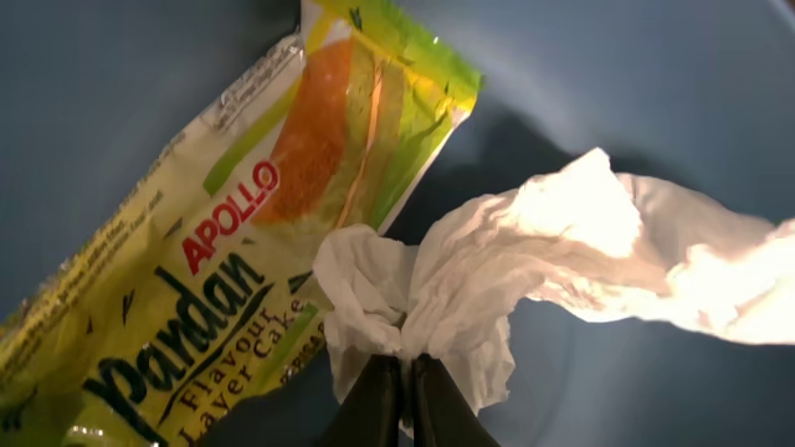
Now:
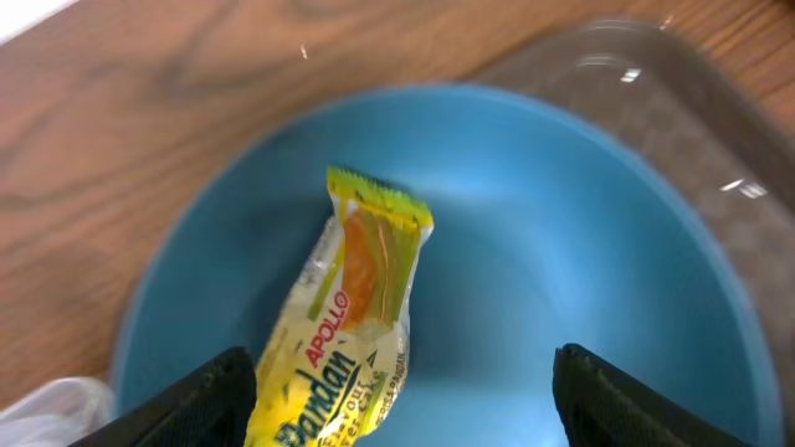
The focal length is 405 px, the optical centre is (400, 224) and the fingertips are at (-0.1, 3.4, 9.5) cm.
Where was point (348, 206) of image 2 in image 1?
[331, 30]
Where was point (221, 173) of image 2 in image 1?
out of view
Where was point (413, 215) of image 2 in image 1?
[446, 83]
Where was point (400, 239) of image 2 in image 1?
[410, 113]
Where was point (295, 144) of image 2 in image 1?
out of view
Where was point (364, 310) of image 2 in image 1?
[304, 205]
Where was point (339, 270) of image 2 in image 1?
[277, 125]
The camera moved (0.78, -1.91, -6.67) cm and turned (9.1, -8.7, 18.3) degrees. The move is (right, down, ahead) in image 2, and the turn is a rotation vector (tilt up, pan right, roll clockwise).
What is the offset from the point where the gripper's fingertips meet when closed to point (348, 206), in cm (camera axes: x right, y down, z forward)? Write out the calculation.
In image 1: (331, 30)
Lens distortion: small
Corrected for the turn = (331, 30) rotated by (-9.1, 8.7, -18.3) degrees = (351, 126)
Disparity in y = 126 - 206 = -80 px
Pixels from centre = 126 - 224 = -98 px
Depth = (focal length * move down - pixels from centre * move ahead) / disparity = (405 * (-1.91) - (-98) * (-6.67)) / (-80) = (-773.55 - 653.66) / (-80) = -1427.21 / (-80) = 17.8 cm
Right of the camera = (x - centre x) * depth / focal length = (348 - 400) * 17.8 / 405 = -2.3 cm
Down from the camera = (y - centre y) * depth / focal length = (206 - 224) * 17.8 / 405 = -0.8 cm
Offset = (right, down, depth) - fingertips = (-2.3, -0.8, 17.8) - (-0.1, 3.4, 9.5) = (-2.2, -4.2, 8.3) cm
Would closing now pinch that exact spot? no
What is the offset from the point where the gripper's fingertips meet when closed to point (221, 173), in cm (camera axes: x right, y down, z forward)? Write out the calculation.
In image 1: out of view, so can't triangulate
Estimated depth ≈ 14.8 cm
Right of the camera = (x - centre x) * depth / focal length = (221 - 400) * 14.8 / 405 = -6.5 cm
Down from the camera = (y - centre y) * depth / focal length = (173 - 224) * 14.8 / 405 = -1.9 cm
Offset = (right, down, depth) - fingertips = (-6.5, -1.9, 14.8) - (-0.1, 3.4, 9.5) = (-6.4, -5.3, 5.3) cm
Would closing now pinch that exact spot? no
